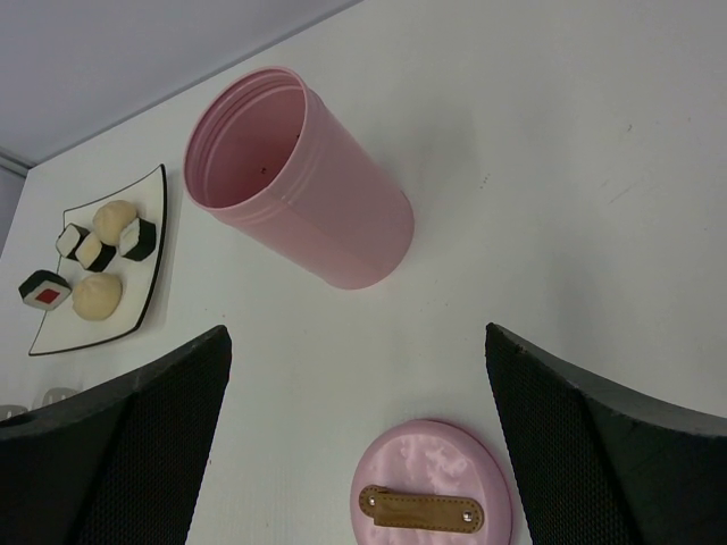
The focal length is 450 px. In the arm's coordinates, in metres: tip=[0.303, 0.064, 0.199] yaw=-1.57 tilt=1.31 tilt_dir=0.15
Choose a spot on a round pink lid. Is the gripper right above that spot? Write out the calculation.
Round pink lid: pixel (423, 457)
Going straight down, the gripper lands at: (490, 399)
Gap right in the picture ≈ -0.042 m
Gap up in the picture ≈ -0.036 m
Picture right, in the arm's axes = (cos(yaw), sin(yaw)) = (cos(-1.57), sin(-1.57)) = (0.001, -1.000)
Picture up, in the arm's axes = (-sin(yaw), cos(yaw)) = (1.000, 0.001)
Move = gap right × picture right + gap up × picture up = -0.042 × (0.001, -1.000) + (-0.036) × (1.000, 0.001) = (-0.036, 0.042) m
Goal = tip + move = (0.303, 0.064) + (-0.036, 0.042) = (0.267, 0.106) m
Distance to move = √((-0.036)² + 0.042²) = 0.055 m
Lined up (within 0.02 m)? 0.055 ≥ 0.02, so no
